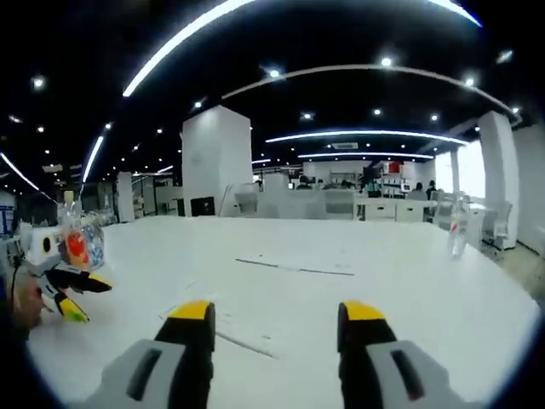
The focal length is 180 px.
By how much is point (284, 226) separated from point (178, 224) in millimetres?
677

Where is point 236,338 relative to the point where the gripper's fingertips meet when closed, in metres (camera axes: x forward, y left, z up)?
(0.060, 0.059, -0.098)

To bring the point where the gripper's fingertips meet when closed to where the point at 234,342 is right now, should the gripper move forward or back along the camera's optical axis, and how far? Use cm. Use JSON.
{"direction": "forward", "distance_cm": 5.4}

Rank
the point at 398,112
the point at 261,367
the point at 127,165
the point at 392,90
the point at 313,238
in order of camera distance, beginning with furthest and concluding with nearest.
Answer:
the point at 127,165 > the point at 398,112 > the point at 392,90 > the point at 313,238 > the point at 261,367

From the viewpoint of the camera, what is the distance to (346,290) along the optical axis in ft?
0.946

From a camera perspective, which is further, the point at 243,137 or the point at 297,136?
the point at 297,136

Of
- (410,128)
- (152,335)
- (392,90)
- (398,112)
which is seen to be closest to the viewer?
(152,335)

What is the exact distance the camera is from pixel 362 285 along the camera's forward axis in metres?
0.292

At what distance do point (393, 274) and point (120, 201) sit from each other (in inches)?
271.84

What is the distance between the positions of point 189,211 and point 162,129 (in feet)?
7.390

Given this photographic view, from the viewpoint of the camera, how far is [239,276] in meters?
0.368

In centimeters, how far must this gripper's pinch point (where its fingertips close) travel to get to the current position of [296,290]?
19.3

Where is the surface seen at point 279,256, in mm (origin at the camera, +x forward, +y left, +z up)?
(481, -15, -104)

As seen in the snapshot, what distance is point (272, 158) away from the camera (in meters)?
5.146

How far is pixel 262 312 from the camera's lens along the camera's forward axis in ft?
0.811

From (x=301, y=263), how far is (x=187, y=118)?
3473mm

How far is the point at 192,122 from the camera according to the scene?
2698 mm

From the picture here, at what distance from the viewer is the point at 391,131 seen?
3657mm

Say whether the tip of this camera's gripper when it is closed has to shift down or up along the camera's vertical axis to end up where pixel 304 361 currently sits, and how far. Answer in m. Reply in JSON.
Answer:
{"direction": "down", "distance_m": 0.103}

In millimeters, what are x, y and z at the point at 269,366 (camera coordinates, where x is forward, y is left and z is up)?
(144, 5, -160)

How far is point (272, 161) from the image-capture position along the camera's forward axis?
517.3 centimetres

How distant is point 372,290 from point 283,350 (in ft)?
0.644

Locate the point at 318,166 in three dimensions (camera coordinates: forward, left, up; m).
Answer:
(5.287, -1.357, 1.587)

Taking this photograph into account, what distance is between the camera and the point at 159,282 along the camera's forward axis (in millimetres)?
318

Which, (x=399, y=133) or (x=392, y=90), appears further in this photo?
(x=399, y=133)

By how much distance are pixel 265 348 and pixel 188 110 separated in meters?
3.873

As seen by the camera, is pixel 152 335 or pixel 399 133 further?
pixel 399 133
